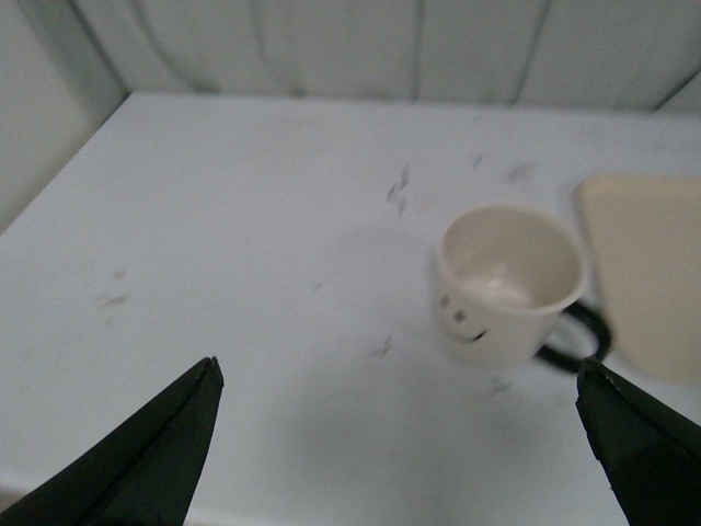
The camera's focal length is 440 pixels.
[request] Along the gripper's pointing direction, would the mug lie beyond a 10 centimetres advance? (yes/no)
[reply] yes
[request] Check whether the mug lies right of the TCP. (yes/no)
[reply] yes
